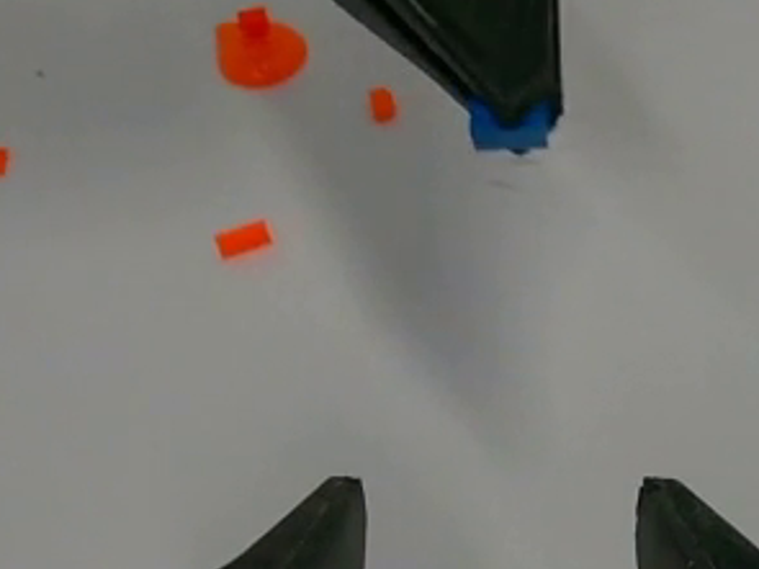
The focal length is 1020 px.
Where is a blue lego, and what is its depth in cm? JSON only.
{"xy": [531, 132], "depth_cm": 21.2}
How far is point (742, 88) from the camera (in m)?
0.507
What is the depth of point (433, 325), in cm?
43.8
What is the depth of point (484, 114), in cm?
20.9
